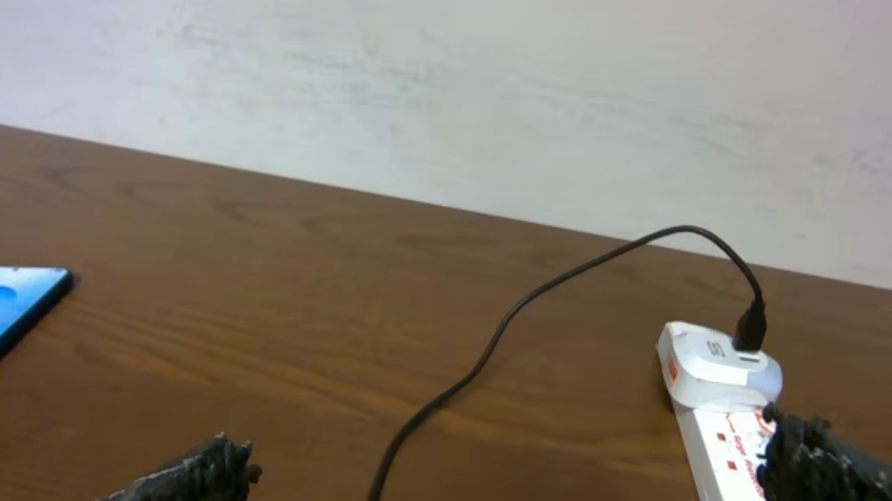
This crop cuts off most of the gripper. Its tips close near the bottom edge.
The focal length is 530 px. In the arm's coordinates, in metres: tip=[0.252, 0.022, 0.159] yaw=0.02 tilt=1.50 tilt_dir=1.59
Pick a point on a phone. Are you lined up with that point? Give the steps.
Phone: at (20, 290)
Where the gripper would land if it went straight down: below the image
Error right in the image ≈ -0.317 m
Error up in the image ≈ 0.248 m
Image right, in the arm's axes = (cos(yaw), sin(yaw)) = (cos(0.02), sin(0.02)) = (1.000, 0.020)
Image up, in the arm's axes = (-sin(yaw), cos(yaw)) = (-0.020, 1.000)
Move = error right · image right + error up · image up = -0.317 · (1.000, 0.020) + 0.248 · (-0.020, 1.000) = (-0.322, 0.242) m
Goal = tip + move = (0.252, 0.022) + (-0.322, 0.242) = (-0.070, 0.264) m
Length of the move = √((-0.322)² + 0.242²) = 0.403 m
Lined up (within 0.02 m)? 0.403 ≥ 0.02, so no
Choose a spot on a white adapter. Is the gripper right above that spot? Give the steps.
White adapter: at (722, 379)
Where the gripper would land if it went straight down: below the image
Error right in the image ≈ 0.158 m
Error up in the image ≈ 0.192 m
Image right, in the arm's axes = (cos(yaw), sin(yaw)) = (cos(0.02), sin(0.02)) = (1.000, 0.020)
Image up, in the arm's axes = (-sin(yaw), cos(yaw)) = (-0.020, 1.000)
Move = error right · image right + error up · image up = 0.158 · (1.000, 0.020) + 0.192 · (-0.020, 1.000) = (0.154, 0.195) m
Goal = tip + move = (0.252, 0.022) + (0.154, 0.195) = (0.406, 0.217) m
Length of the move = √(0.154² + 0.195²) = 0.248 m
Lined up (within 0.02 m)? 0.248 ≥ 0.02, so no
